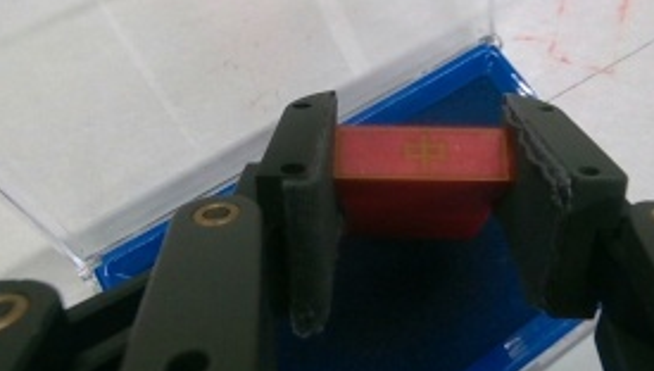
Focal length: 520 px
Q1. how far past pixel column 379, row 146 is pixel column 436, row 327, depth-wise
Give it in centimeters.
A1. 2.7 centimeters

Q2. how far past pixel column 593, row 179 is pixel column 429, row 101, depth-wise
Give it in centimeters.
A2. 7.8 centimeters

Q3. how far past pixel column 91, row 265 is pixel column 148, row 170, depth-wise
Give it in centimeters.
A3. 2.9 centimeters

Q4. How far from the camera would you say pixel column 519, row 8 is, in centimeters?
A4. 18.3 centimeters

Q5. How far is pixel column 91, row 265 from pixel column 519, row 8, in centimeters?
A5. 16.2 centimeters

